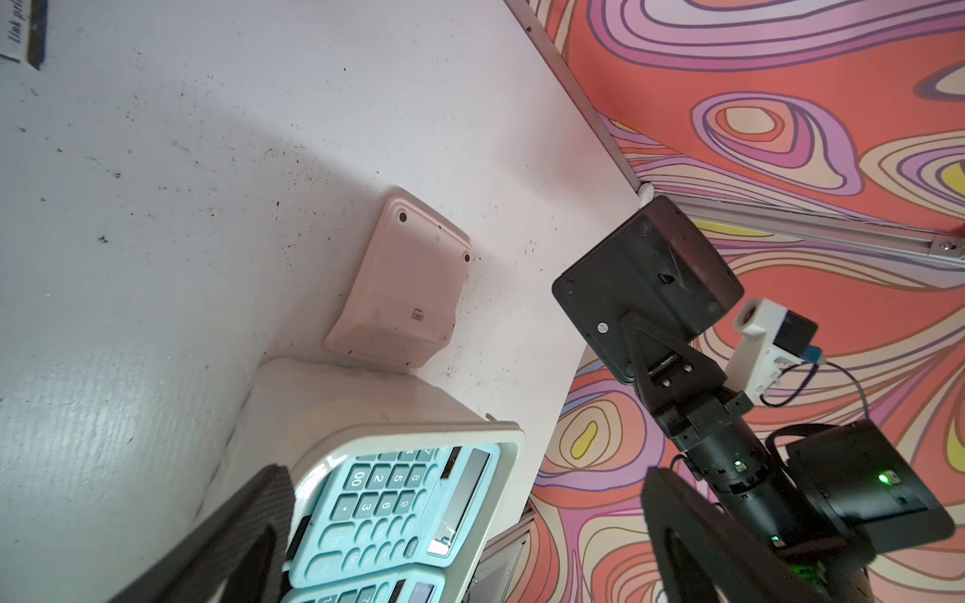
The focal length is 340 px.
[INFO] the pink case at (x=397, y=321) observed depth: 30.6 centimeters.
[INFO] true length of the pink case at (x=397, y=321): 14.9 centimeters.
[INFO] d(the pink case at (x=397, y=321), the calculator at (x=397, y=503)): 13.8 centimeters.
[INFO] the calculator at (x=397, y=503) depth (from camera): 26.5 centimeters.
